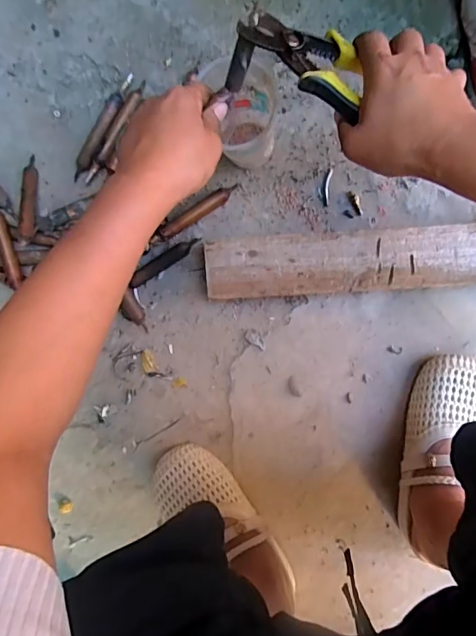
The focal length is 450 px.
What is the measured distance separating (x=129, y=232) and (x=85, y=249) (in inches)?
1.25

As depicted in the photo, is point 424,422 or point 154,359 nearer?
point 424,422

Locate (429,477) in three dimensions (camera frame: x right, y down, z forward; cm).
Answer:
(21.8, 18.1, 51.8)

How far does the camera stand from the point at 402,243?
51.6cm

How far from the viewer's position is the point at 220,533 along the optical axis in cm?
41.0

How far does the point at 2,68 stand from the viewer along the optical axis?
572mm

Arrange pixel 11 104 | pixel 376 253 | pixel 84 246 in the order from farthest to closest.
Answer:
1. pixel 11 104
2. pixel 376 253
3. pixel 84 246

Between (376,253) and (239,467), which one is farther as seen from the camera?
(239,467)

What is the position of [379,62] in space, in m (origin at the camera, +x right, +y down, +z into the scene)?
(0.105, -0.188, 0.335)

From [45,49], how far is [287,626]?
0.705 metres

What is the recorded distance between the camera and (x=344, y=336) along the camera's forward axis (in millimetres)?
574

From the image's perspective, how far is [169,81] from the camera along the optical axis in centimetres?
57.2

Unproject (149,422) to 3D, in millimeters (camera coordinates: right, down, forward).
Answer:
(-118, 139, 601)

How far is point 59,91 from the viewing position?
1.905 feet

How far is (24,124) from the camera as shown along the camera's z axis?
583 millimetres

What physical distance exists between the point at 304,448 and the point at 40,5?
0.649 m

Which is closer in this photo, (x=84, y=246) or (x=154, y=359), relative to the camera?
(x=84, y=246)

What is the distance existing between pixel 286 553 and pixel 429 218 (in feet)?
1.544

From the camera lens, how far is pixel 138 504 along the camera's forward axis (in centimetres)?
61.3

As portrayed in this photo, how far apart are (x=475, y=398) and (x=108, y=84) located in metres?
0.594

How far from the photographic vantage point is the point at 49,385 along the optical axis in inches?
10.85

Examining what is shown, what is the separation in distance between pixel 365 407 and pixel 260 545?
21.1cm

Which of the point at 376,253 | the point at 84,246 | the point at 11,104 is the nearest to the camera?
the point at 84,246
